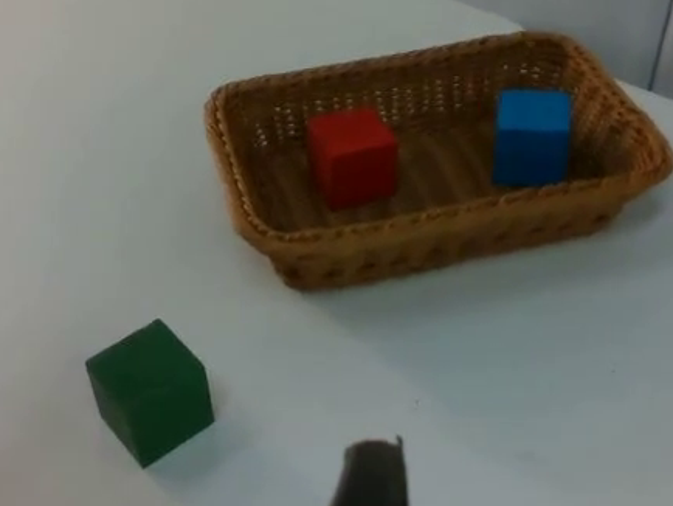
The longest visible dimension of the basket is 292 millimetres.
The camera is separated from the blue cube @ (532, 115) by 659 millimetres.
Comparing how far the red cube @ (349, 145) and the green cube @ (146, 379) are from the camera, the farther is the red cube.
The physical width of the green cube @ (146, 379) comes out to 64 millimetres.
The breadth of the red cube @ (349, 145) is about 64 millimetres.
